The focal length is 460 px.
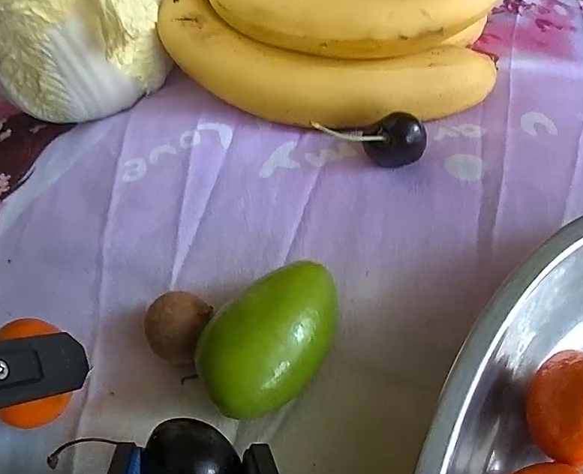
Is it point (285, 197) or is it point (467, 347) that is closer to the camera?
point (467, 347)

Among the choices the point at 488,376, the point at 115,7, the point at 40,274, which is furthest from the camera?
the point at 40,274

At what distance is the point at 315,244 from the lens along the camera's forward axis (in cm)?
17.5

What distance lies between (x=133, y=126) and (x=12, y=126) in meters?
0.105

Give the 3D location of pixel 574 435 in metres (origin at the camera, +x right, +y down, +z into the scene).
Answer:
(0.083, 0.048, 0.103)

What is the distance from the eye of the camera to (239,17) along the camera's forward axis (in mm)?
187

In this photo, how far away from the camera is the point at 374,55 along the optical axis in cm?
19.7

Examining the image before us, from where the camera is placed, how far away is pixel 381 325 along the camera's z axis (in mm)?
153

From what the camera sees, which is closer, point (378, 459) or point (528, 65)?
point (378, 459)

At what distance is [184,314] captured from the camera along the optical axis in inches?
5.77

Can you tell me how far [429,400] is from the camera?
13.6cm

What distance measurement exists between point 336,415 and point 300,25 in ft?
0.501

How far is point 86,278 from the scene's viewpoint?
0.178 meters

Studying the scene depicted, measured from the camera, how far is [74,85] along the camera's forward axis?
0.202 m

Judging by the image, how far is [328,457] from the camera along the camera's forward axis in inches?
5.10

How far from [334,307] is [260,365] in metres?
0.031

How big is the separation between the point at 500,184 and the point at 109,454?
18.4cm

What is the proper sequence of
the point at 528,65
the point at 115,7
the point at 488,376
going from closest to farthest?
the point at 488,376 < the point at 115,7 < the point at 528,65

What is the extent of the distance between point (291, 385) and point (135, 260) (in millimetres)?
89

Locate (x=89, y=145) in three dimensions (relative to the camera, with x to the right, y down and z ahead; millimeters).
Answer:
(-104, -53, 228)

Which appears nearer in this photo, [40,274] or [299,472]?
[299,472]

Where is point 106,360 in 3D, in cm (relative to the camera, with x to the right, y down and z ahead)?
(-6.9, 4.5, 15.7)

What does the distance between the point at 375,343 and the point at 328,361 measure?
0.017 metres
